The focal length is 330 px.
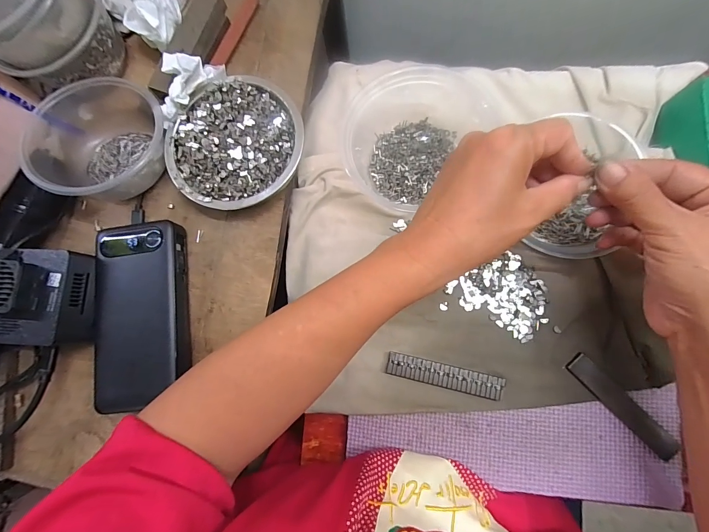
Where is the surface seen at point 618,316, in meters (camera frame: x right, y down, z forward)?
(0.223, 0.043, 0.280)

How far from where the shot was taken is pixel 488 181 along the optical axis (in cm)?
17.5

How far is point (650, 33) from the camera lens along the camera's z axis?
1.521ft

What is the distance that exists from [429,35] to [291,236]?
13.97 inches

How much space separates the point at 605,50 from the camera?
488 millimetres

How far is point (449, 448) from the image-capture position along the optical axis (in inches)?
11.15

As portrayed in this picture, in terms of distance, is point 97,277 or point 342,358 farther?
point 97,277

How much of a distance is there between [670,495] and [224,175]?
1.471 ft

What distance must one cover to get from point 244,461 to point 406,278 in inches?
6.22

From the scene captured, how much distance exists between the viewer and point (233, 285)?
297mm

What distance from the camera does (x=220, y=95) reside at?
0.30 metres

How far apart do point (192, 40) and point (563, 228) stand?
0.37 meters

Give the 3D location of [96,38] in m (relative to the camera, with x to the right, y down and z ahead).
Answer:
(-0.234, -0.207, 0.301)

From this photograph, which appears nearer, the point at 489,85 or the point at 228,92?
the point at 228,92

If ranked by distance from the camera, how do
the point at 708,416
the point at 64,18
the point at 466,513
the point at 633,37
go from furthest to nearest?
the point at 633,37 > the point at 64,18 > the point at 466,513 > the point at 708,416

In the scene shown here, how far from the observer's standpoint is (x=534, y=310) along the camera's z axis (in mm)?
293

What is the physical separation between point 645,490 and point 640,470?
0.01 metres

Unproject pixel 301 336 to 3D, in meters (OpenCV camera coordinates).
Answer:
(-0.031, 0.041, 0.194)

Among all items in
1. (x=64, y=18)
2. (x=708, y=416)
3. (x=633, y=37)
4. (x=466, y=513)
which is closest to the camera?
(x=708, y=416)

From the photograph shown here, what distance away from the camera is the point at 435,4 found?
0.44m

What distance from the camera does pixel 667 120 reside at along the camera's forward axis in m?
0.30

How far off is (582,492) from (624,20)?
23.19 inches

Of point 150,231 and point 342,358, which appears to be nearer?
point 342,358
